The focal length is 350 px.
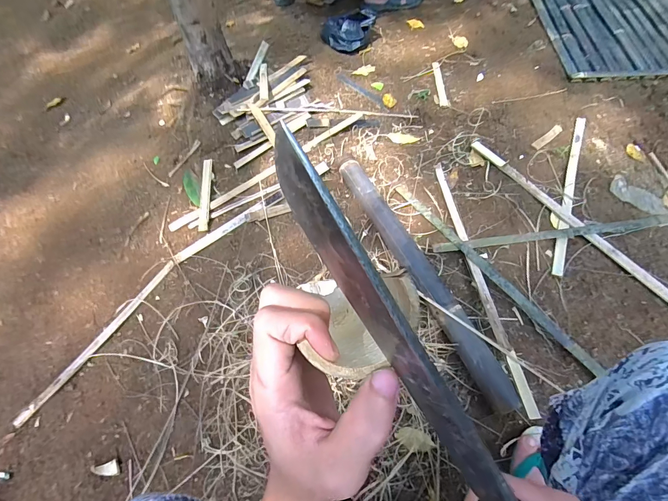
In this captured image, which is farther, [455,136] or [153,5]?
[153,5]

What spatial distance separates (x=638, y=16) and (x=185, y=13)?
1.758 m

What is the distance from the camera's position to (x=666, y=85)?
3.924 ft

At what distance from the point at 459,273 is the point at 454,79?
2.740 feet

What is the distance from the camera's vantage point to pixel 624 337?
2.441ft

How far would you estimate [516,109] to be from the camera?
118.9cm

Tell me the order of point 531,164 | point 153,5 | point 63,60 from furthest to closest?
point 153,5
point 63,60
point 531,164

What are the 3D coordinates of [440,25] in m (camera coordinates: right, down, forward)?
(0.469, -0.983, 1.538)

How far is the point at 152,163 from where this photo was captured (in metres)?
1.140

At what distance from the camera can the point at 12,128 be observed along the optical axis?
138.3 cm

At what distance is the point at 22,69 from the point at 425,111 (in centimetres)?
183.8

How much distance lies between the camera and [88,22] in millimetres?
1884

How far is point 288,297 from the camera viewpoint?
192mm

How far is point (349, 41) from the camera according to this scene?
134.3 cm

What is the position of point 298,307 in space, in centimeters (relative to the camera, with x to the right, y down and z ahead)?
(-1.9, 3.1, 19.0)

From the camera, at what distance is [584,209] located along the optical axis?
0.931 m

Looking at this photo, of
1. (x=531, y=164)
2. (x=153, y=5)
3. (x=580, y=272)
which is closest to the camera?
(x=580, y=272)

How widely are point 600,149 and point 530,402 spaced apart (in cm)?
84.6

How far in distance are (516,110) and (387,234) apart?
0.734m

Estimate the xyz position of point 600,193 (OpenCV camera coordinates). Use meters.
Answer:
(0.741, -0.158, 0.959)

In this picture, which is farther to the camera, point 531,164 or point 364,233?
point 531,164

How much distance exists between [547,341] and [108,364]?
1.009 m

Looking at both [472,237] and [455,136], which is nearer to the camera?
[472,237]
